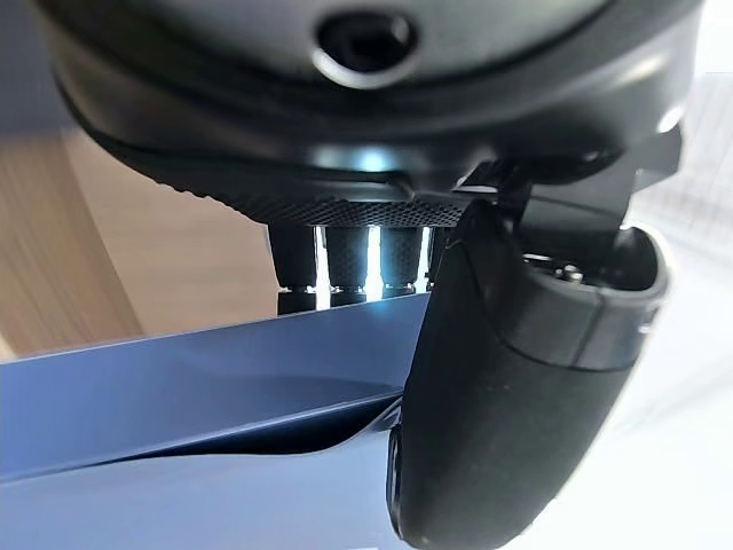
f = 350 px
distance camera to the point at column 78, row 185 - 528 millimetres.
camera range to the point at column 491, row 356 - 63 millimetres.
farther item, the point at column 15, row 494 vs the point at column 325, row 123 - The point at column 15, row 494.
